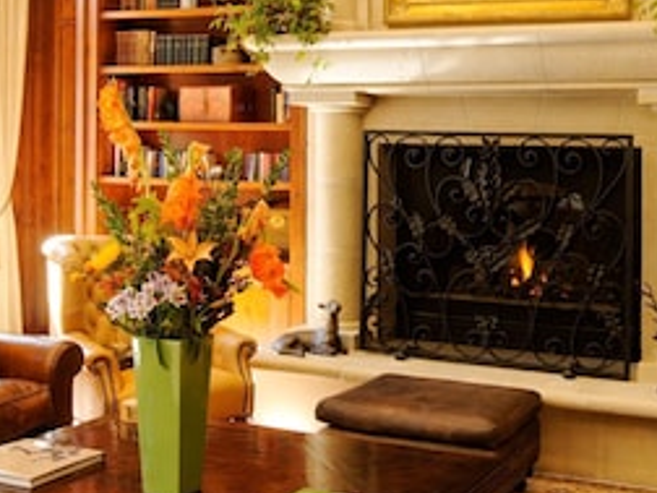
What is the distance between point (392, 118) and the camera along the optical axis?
191 inches

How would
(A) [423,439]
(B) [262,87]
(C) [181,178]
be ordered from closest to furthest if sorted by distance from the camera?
(C) [181,178]
(A) [423,439]
(B) [262,87]

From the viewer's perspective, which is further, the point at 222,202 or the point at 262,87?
the point at 262,87

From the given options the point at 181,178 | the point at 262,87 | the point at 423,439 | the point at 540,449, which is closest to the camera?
the point at 181,178

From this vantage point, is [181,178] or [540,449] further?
[540,449]

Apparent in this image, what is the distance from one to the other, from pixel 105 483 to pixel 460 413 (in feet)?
4.77

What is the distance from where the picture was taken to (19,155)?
6.31 m

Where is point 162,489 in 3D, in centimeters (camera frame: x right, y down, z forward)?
(-36, 53, 235)

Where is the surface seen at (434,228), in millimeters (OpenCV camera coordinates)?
(500, -88, 4822)

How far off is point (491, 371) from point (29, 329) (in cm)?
313

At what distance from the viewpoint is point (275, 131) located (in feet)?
18.3

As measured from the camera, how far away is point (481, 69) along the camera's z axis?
14.4 ft

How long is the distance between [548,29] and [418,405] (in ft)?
5.43

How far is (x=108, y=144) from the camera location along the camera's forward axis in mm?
5914

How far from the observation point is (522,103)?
458 centimetres

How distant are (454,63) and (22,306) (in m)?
3.24

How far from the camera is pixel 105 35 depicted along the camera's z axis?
231 inches

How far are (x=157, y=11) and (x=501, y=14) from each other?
2.01 metres

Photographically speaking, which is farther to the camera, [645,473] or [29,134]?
[29,134]

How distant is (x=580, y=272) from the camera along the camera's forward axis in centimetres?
450

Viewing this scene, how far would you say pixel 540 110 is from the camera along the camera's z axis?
455 cm

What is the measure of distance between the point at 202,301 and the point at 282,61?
2715mm

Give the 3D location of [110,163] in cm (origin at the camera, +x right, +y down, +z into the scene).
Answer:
(-121, -47, 589)
